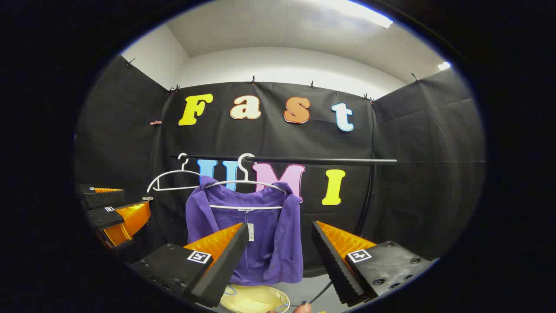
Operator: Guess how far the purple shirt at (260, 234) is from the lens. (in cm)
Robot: about 43.6 centimeters
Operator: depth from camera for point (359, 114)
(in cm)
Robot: about 100.6 centimeters
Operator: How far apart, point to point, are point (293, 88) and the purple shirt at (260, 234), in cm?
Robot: about 113.2 centimeters
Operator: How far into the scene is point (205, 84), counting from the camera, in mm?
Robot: about 966 millimeters
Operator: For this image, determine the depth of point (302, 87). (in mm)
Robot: about 999 millimeters
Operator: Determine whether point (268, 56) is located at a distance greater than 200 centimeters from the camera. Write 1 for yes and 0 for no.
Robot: 0
